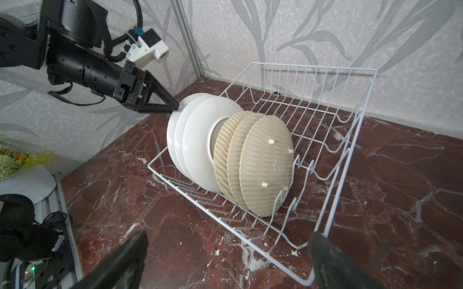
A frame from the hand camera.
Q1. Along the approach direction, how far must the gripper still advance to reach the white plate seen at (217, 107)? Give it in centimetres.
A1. about 27.6 centimetres

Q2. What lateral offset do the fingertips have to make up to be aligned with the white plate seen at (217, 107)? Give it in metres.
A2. left by 0.021 metres

